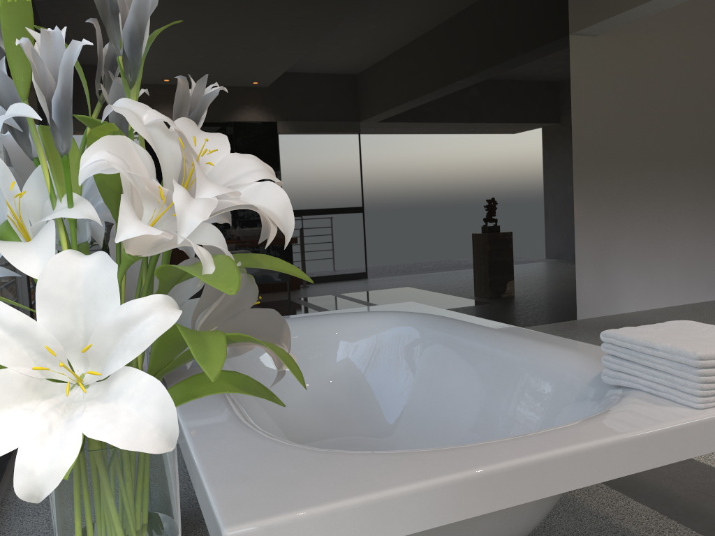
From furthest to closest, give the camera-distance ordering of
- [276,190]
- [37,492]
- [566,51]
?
1. [566,51]
2. [276,190]
3. [37,492]

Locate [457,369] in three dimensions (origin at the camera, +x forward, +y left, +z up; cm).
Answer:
(241, -39, -42)

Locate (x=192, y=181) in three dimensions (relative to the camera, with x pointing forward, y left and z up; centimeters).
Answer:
(67, 18, 9)

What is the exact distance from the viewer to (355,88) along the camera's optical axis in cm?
430

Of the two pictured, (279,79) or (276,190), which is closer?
(276,190)

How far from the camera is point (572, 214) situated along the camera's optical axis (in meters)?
5.07

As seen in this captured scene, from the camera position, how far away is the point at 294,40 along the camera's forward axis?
13.5 feet

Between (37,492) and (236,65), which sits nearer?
(37,492)

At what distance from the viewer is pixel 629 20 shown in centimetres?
465

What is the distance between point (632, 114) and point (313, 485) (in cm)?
510

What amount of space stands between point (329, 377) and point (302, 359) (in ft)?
0.49

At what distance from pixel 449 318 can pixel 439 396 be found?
1.17 ft

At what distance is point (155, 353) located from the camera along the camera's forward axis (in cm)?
71

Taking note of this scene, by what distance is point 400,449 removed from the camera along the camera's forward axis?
2458 mm

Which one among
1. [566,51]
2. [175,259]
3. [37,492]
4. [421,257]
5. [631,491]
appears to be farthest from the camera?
[566,51]

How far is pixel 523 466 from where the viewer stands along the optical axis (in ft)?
3.74

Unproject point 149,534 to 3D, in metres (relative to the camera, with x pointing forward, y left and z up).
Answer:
(0.68, 0.23, -0.30)

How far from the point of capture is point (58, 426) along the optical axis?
525mm

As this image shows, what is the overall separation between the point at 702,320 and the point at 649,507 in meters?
3.39

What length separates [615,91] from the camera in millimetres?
5171

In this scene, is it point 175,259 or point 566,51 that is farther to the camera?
point 566,51

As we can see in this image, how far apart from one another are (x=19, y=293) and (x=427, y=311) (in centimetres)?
375

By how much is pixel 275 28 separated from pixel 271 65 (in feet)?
0.80
